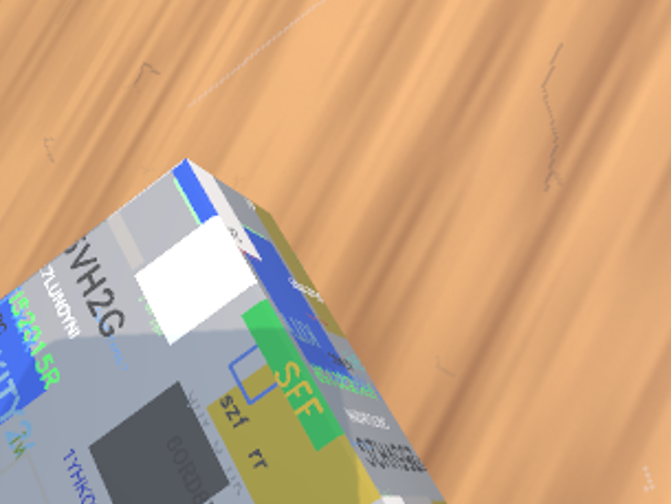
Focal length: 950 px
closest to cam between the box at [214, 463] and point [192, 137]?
the box at [214, 463]

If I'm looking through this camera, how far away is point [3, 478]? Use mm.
The depth is 140 millimetres.

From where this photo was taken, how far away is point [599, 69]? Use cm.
About 16 centimetres.

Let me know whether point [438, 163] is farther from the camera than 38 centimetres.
no

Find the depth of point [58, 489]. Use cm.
The depth is 14 centimetres.

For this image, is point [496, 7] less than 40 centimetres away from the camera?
yes

